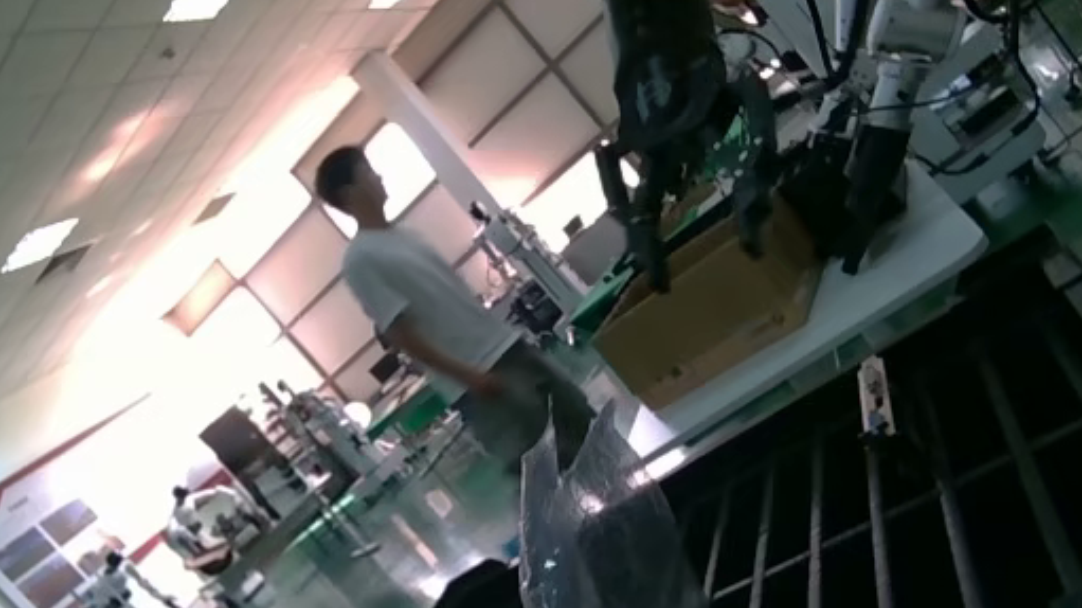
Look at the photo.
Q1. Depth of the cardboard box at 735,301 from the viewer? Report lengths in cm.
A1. Depth: 122.1 cm.

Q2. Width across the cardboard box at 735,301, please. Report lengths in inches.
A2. Best guess: 14.8 in.

